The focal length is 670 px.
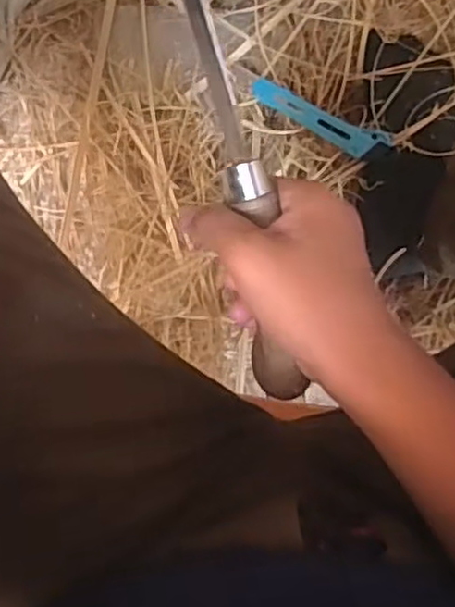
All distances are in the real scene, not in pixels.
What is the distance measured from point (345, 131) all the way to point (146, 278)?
0.854ft

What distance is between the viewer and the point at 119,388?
364 mm

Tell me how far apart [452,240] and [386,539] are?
0.989ft

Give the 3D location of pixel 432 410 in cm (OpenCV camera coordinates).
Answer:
(9.1, 4.4, 33.3)

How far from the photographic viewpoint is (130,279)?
0.736 meters

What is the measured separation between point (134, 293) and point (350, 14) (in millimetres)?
367

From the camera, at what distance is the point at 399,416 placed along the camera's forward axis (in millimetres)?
333

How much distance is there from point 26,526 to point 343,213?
0.724ft

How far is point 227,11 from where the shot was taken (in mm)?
632

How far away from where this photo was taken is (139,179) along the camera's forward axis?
2.304ft

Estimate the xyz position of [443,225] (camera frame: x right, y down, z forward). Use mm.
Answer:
(183, -72, 595)

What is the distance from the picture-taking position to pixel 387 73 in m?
0.650

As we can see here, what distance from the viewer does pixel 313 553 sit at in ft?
1.152

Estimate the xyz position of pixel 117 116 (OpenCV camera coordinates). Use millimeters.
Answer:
(-115, -197, 673)

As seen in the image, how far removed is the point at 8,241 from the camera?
325 millimetres

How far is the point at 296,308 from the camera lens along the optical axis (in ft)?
1.079
